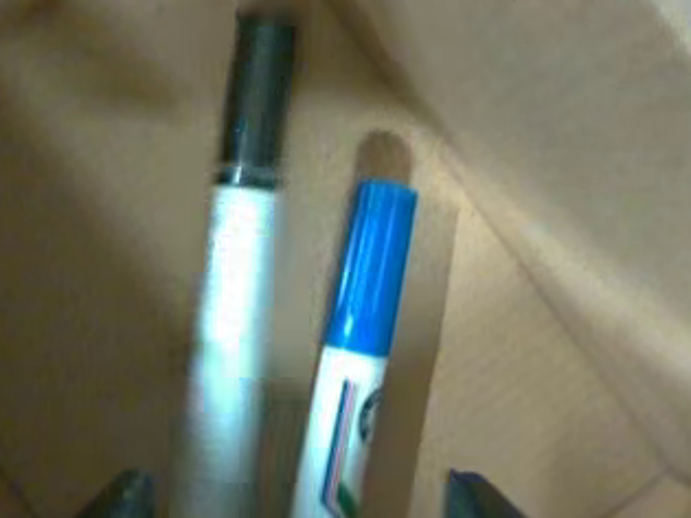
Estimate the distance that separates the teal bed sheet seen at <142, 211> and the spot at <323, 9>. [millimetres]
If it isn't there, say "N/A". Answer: N/A
